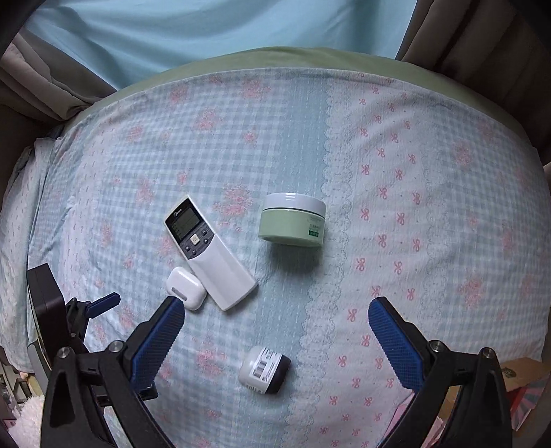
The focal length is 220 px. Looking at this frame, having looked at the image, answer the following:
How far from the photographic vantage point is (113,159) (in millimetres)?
352

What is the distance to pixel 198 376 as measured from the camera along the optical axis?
0.24 meters

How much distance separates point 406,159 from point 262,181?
20.5 centimetres

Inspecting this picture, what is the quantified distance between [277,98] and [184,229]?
245 mm

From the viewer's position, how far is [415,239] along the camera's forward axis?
0.763 feet

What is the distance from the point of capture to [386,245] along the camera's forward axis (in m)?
0.24

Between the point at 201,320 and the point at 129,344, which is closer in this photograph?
the point at 129,344

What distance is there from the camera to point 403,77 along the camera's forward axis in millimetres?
278

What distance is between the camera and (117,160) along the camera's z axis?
34.7 cm

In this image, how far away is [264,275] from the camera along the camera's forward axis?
258mm

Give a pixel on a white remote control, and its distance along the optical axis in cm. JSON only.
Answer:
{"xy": [211, 255], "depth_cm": 25.6}

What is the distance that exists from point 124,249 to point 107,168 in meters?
0.20

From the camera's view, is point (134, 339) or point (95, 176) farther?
point (95, 176)

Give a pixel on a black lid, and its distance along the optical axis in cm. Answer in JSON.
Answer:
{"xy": [279, 374], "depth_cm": 19.1}

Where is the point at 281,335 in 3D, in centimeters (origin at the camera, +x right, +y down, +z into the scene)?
(0.8, 13.4, 23.9)

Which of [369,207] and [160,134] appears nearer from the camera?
[369,207]

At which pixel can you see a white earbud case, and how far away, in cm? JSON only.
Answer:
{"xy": [185, 289], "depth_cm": 25.3}

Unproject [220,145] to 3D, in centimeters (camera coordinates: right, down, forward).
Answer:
(-8.2, -11.8, 30.6)

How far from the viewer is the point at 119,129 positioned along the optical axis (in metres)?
0.37

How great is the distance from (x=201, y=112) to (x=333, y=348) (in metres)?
0.41

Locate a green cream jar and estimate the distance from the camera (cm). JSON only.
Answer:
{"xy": [292, 219], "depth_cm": 20.3}
